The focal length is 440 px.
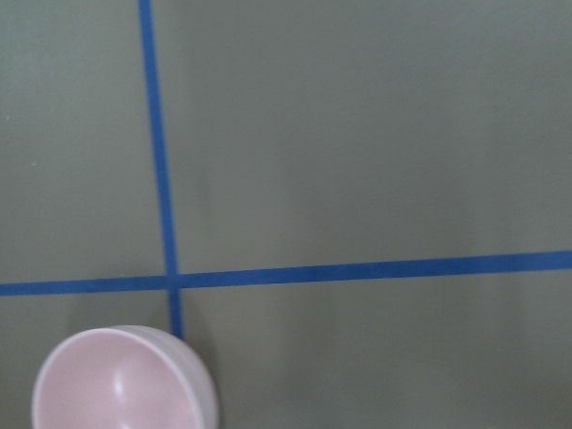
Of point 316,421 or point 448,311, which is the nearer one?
point 448,311

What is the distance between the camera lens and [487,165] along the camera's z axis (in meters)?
0.244

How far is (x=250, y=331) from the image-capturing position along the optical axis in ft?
0.954

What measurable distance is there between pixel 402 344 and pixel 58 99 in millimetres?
295

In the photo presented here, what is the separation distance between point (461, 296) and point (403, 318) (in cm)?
3.6

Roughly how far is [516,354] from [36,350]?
1.116 feet

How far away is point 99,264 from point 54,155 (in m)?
0.089

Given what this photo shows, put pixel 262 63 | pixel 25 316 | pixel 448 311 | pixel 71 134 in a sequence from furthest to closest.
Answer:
pixel 25 316 > pixel 71 134 > pixel 262 63 > pixel 448 311

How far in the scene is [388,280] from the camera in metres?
0.263

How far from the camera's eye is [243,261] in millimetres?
290

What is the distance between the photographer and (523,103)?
0.238 m

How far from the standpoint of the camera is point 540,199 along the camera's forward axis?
23.8 cm

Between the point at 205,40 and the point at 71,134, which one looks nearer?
the point at 205,40

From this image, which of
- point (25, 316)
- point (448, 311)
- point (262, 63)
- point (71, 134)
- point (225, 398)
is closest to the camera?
point (448, 311)

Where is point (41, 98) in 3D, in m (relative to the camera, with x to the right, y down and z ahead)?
(-0.183, -0.087, 0.329)

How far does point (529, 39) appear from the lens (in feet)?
0.771

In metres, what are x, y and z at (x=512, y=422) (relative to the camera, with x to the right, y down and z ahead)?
(0.128, 0.118, 0.248)

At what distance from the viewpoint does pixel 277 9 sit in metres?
0.274

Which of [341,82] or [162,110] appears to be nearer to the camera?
[341,82]

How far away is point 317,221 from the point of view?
274 millimetres

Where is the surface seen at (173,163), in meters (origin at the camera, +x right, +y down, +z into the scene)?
(-0.077, -0.035, 0.300)

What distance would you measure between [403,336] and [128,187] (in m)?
0.210

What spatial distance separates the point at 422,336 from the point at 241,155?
15.8 cm
